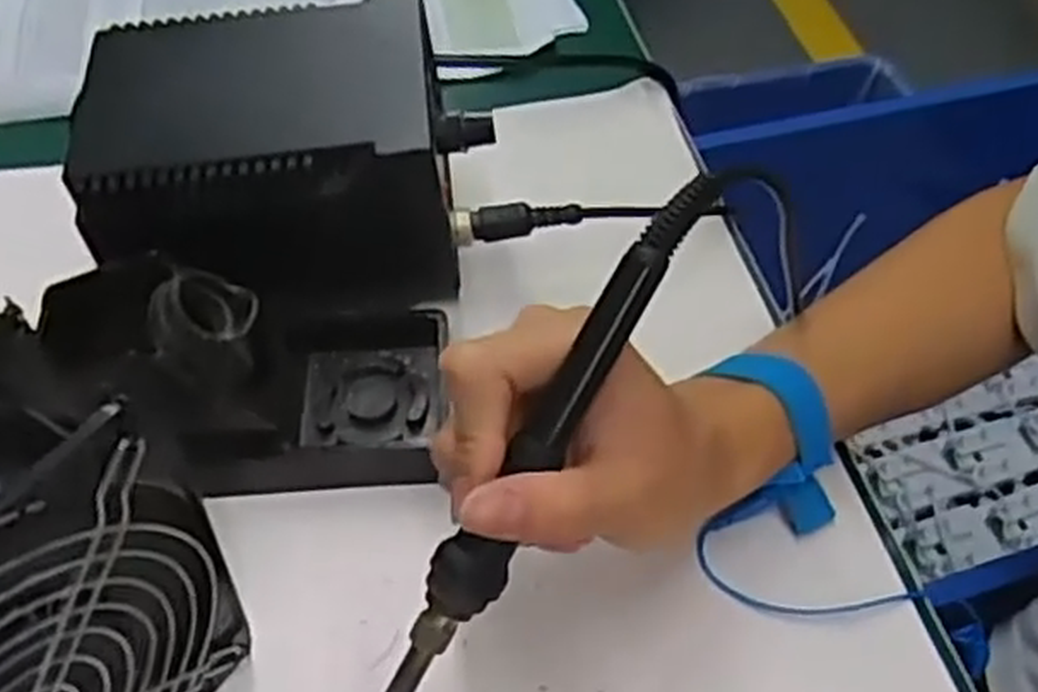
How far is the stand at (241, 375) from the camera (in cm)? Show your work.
Edges: (37, 331), (438, 409)
True size ~ 15.8 cm
Apparent size = sqrt((438 - 37)**2 + (409 - 331)**2) = 409 px
Focal length ~ 1050 px
Depth = focal length * true size / apparent size = 1050 * 15.8 / 409 = 40.6 cm
